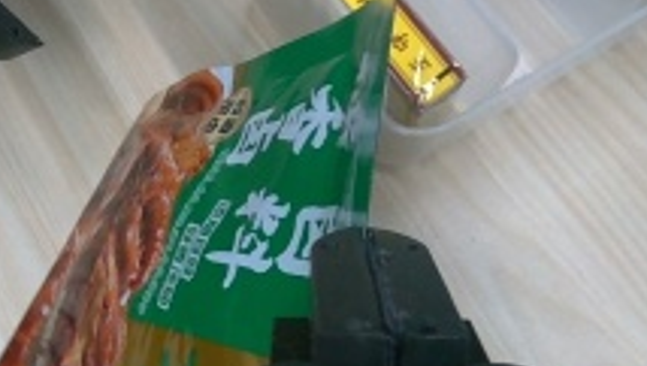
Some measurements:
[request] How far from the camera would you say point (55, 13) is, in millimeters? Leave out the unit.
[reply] 331
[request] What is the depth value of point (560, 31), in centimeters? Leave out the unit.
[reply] 35.2
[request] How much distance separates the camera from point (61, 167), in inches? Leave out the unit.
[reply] 11.8
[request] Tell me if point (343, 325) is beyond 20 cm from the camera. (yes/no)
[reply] no
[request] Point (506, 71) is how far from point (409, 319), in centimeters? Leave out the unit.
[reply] 21.7
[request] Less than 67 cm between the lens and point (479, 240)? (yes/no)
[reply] yes
